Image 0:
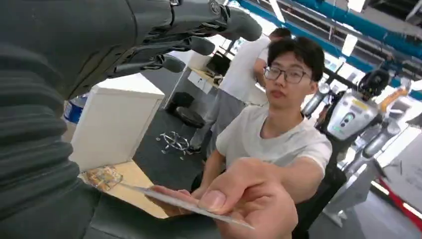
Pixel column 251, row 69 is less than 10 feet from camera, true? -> yes
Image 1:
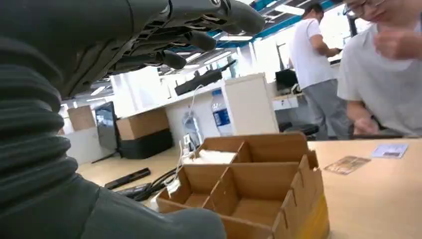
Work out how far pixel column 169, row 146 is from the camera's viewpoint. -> About 3.8 feet.
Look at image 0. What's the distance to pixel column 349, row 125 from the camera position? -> 5.7 feet from the camera.
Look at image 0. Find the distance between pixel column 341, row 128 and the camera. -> 5.7 feet or so.
